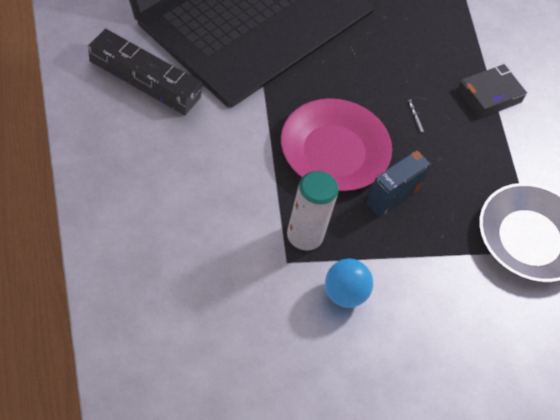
Please report the distance between the lens and the can at 312,210. Answer in feet.
From the viewpoint of this photo, the can at 312,210 is 4.1 ft away.
Please tell me the depth of the box at 145,72 as seen from the camera. Answer in feet.
The scene depth at the box at 145,72 is 4.7 ft.
How far is the plate at 535,232 from where the picture was taken, in feet?
From the viewpoint of this photo, the plate at 535,232 is 4.6 ft away.
How far does the spot at pixel 218,241 lie from the point of view of this shot, in feet?
The depth of the spot at pixel 218,241 is 4.3 ft.
Compare the depth of the spot at pixel 282,402 and the spot at pixel 220,94; which is closer to the camera?
In this photo, of the spot at pixel 282,402 and the spot at pixel 220,94, the one closer to the camera is the spot at pixel 282,402.
